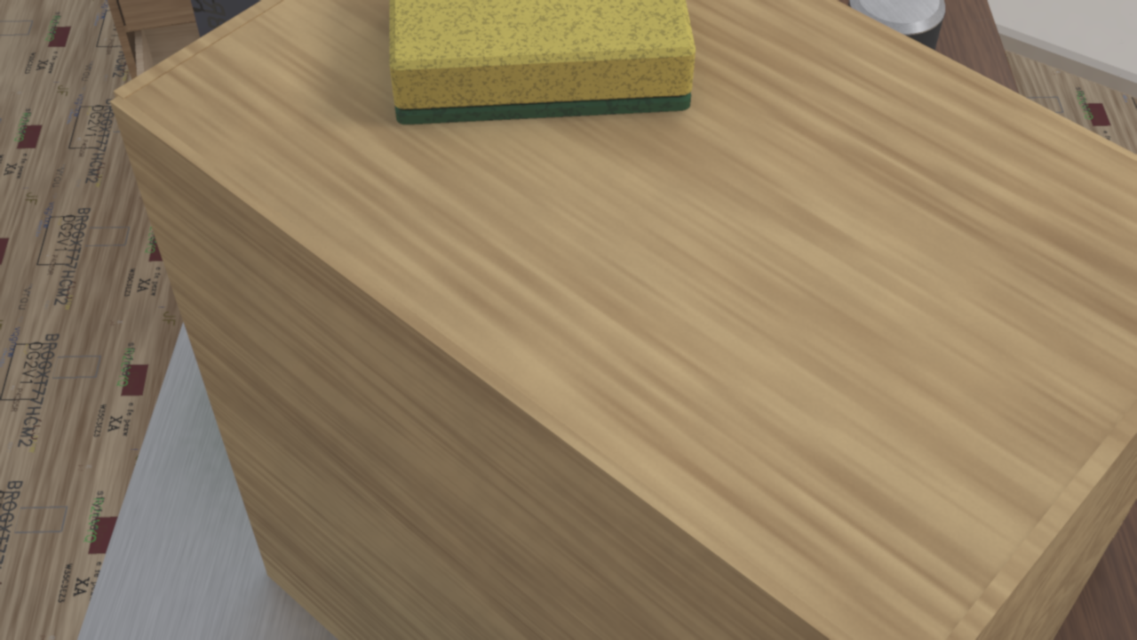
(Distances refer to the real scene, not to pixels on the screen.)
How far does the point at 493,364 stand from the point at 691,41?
0.416ft

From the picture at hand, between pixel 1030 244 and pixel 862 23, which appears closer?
pixel 1030 244

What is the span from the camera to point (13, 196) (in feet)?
6.666

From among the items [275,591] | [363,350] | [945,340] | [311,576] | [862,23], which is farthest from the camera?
[275,591]

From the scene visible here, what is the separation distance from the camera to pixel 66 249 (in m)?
1.967

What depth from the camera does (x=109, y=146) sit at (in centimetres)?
209.7

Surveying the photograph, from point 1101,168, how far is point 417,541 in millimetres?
266

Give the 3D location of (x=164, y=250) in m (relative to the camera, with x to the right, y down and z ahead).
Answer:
(-0.147, -0.025, 0.517)

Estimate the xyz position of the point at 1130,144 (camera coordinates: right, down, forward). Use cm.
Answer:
(83.5, -26.1, 210.3)

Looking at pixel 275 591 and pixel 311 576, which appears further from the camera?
pixel 275 591

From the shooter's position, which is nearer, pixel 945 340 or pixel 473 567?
pixel 945 340

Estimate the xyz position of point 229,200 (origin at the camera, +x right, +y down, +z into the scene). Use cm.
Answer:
(-10.6, -3.7, 44.4)

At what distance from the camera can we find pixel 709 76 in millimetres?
473

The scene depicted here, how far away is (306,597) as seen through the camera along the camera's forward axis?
2.236ft

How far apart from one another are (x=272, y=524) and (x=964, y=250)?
35.5 centimetres

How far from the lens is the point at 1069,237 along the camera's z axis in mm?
427

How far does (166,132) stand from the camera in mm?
456

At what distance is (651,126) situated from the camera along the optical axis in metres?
0.457

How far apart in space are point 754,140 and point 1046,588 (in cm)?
16.6

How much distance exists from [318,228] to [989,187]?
207mm

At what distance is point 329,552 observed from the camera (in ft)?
1.987

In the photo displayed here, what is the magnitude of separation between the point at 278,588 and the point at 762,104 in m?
0.379

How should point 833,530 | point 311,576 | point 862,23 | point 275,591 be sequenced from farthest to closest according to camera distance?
1. point 275,591
2. point 311,576
3. point 862,23
4. point 833,530
